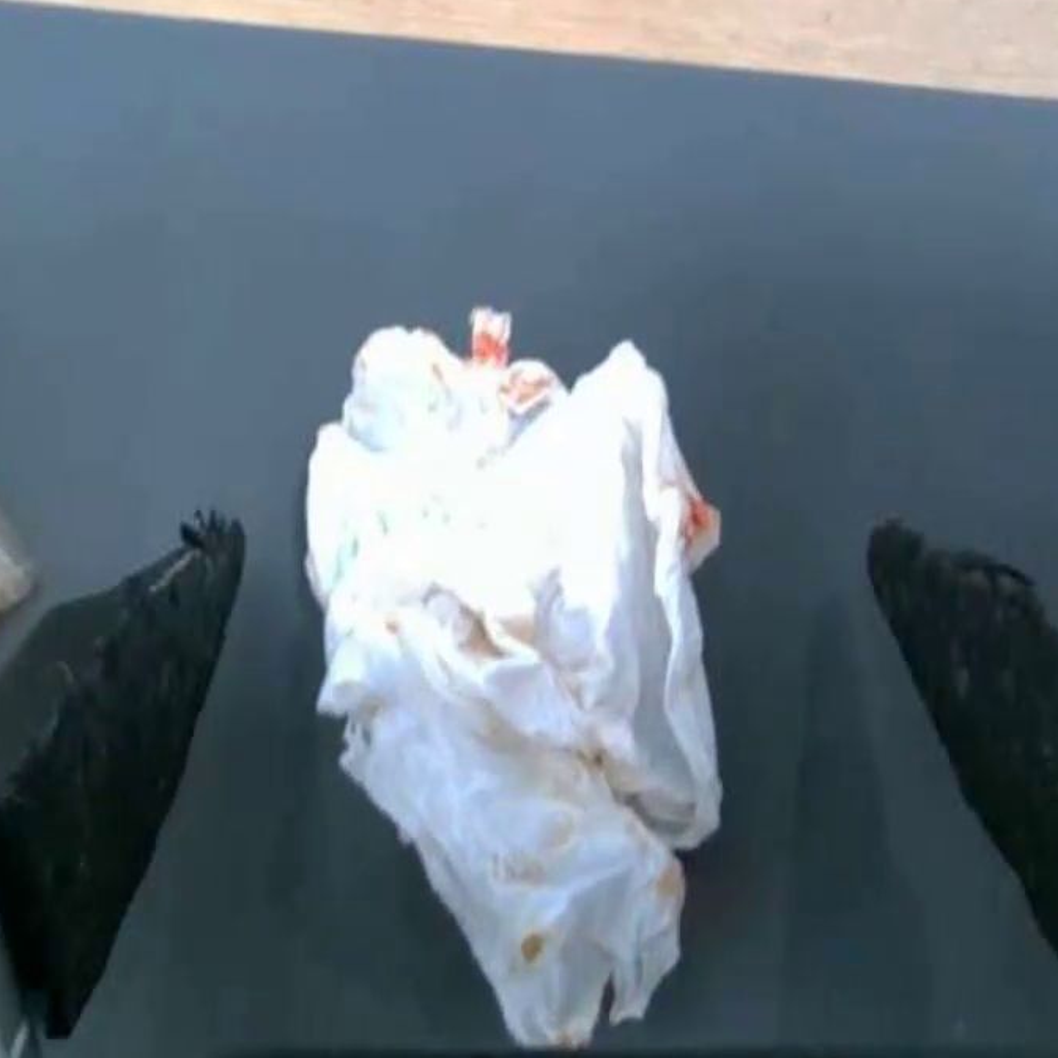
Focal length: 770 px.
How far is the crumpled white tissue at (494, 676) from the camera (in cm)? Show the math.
Real span ≈ 4.9 cm
Edges: (323, 679), (706, 674)
Apparent span = √((706 - 323)² + (679 - 674)²) = 383 px
Distance from the camera = focal length × real span / apparent span = 770 × 4.9 / 383 = 9.9 cm
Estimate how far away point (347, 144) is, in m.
0.157
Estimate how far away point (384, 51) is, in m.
0.170
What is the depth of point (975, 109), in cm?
18.5
